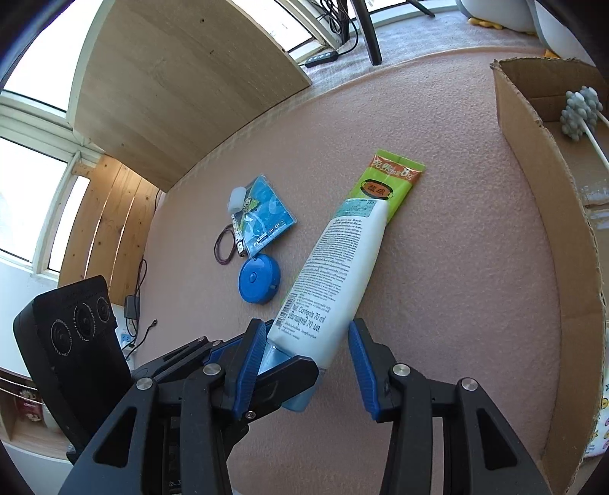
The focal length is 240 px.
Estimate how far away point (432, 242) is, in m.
0.143
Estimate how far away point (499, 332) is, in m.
0.101
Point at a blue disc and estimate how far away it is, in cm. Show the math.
Pixel: (261, 273)
Endpoints: (251, 303), (267, 255)
Apparent size = √((267 − 251)² + (303 − 255)²) = 51 px
Actual size ≈ 4.8 cm
Distance from the camera = focal length × actual size ÷ apparent size = 240 × 4.8 ÷ 51 = 22.6 cm
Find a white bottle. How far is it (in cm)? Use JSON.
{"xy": [322, 301], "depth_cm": 12.2}
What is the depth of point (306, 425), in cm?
16.3
